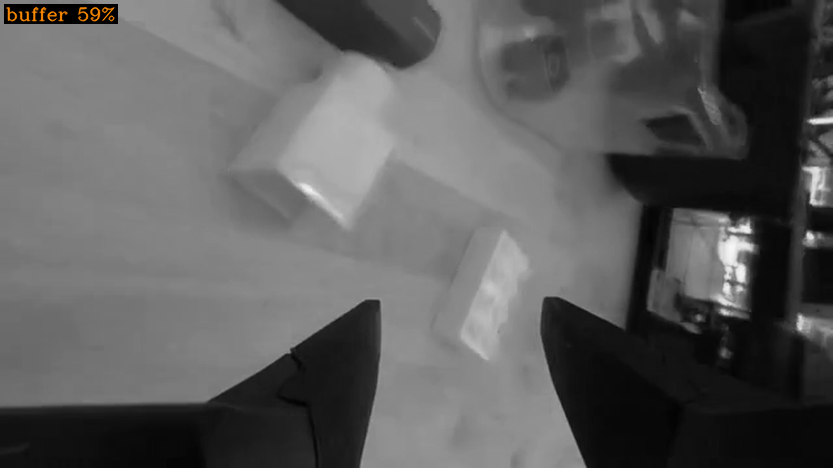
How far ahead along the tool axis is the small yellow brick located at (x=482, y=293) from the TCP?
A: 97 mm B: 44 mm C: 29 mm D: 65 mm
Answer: A
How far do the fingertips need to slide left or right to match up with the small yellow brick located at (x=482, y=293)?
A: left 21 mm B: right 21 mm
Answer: B
